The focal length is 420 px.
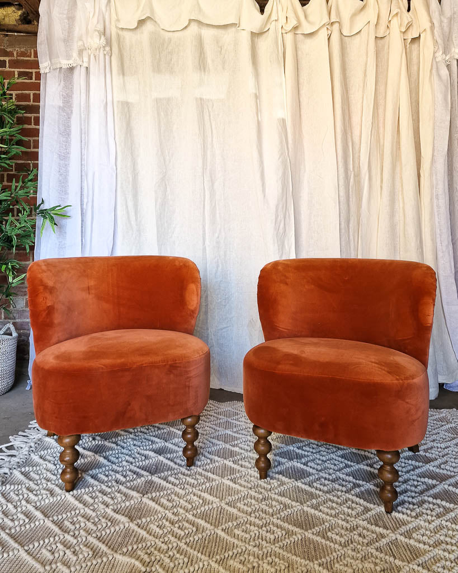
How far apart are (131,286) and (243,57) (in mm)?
1576

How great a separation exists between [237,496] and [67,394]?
0.69 meters

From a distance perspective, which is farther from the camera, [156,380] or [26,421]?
[26,421]

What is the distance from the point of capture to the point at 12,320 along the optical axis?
293 cm

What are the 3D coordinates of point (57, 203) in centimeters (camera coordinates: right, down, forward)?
(-105, -51, 256)

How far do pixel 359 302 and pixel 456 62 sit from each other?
178 centimetres

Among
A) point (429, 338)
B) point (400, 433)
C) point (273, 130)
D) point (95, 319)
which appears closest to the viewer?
point (400, 433)

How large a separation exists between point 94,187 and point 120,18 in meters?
1.01

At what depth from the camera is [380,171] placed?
2582 mm

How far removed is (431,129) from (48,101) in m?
2.31

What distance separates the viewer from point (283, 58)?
2.53 meters

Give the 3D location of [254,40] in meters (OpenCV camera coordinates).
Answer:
(0.16, -1.50, 2.54)

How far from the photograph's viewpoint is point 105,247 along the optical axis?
2.56 meters

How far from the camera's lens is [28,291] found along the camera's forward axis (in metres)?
1.68

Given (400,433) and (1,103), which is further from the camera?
(1,103)

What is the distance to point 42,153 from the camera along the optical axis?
8.41ft

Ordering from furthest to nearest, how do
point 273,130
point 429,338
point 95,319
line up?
point 273,130
point 95,319
point 429,338

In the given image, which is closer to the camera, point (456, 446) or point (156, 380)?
point (156, 380)

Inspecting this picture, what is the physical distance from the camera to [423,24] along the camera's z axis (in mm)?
2438

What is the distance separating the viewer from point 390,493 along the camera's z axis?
135 cm

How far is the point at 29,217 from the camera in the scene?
2.87m

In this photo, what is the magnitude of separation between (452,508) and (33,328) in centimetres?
165

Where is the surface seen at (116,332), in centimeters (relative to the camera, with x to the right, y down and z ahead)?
(-49, 20, 181)
